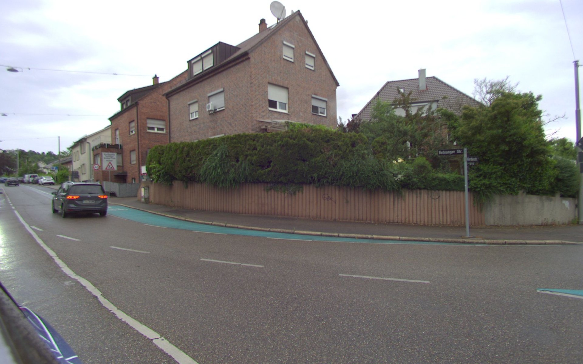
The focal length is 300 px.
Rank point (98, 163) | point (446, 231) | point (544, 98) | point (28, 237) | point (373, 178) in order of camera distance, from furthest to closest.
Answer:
point (98, 163)
point (544, 98)
point (373, 178)
point (446, 231)
point (28, 237)

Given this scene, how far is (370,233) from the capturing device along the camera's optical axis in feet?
34.7

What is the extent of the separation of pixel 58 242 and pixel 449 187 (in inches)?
581

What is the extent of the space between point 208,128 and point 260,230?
11.7m

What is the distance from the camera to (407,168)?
1368 centimetres

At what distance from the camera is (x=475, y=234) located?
35.2 feet

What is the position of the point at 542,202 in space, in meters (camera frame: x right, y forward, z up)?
(12.46, 14.79, -1.02)

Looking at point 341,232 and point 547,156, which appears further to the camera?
point 547,156

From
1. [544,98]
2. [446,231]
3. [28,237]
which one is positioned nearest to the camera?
[28,237]

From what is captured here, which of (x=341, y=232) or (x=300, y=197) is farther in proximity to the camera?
(x=300, y=197)

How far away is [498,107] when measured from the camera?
12906mm

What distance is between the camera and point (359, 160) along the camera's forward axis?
530 inches

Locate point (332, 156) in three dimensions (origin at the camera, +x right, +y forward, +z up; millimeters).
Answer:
(2072, 13647, 1087)

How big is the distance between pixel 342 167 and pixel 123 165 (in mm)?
27650

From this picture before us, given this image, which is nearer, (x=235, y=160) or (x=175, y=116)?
(x=235, y=160)

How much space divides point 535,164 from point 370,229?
9.11 m

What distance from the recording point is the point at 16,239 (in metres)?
8.60

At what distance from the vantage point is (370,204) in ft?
45.5

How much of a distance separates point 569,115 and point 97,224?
2189cm

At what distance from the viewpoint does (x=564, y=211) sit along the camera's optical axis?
1574cm

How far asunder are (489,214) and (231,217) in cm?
1213

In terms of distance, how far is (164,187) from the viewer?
777 inches

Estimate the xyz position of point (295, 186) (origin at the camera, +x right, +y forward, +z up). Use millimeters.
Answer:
(391, 14512, -265)
